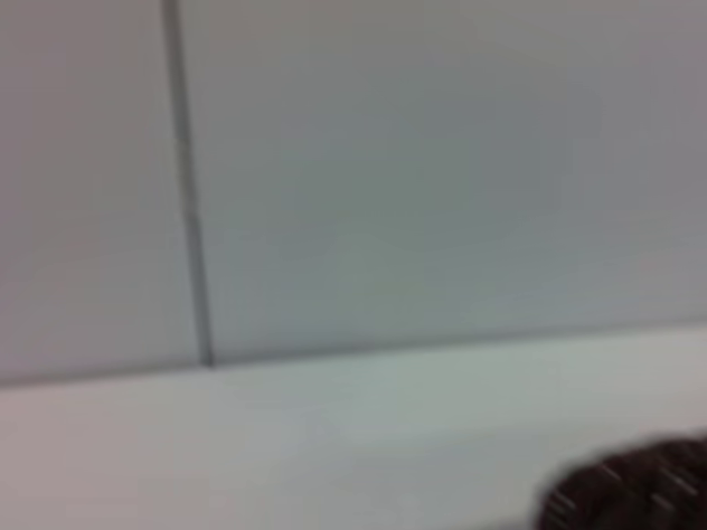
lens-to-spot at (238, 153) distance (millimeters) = 442
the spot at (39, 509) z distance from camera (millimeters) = 405
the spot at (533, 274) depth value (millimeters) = 515
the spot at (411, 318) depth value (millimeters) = 519
